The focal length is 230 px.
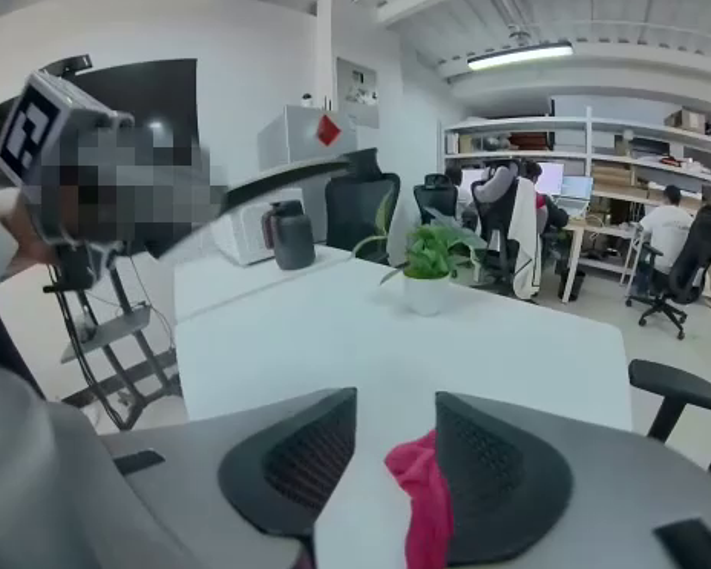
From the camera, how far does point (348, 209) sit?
4.259ft

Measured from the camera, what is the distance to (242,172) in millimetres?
1564

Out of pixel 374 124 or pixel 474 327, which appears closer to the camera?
pixel 474 327

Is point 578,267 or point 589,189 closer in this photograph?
point 589,189

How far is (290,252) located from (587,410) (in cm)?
78.5

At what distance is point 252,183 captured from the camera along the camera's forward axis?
15.4 centimetres

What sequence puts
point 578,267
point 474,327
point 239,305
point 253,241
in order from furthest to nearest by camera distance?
point 578,267 > point 253,241 > point 239,305 > point 474,327

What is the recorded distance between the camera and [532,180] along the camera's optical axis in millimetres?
1310

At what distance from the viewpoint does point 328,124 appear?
1282 mm

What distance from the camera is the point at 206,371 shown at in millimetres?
364

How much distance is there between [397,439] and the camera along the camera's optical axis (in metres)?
0.225

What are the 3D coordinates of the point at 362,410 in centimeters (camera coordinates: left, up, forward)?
(-0.5, -15.6, 27.0)

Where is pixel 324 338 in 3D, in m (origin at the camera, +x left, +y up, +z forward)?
(0.059, -0.098, 0.425)

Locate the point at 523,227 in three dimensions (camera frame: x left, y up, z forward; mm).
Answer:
(-1057, 366, 1208)

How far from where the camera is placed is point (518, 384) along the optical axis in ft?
0.828

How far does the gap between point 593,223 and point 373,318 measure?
2.886m

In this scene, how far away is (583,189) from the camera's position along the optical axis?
1419 mm

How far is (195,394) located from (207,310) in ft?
1.019

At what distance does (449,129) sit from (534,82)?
54.78 inches

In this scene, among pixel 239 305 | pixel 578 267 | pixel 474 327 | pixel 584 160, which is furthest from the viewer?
pixel 578 267

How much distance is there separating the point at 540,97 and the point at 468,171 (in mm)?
2104

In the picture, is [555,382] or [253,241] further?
[253,241]

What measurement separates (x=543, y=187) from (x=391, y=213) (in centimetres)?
196.2
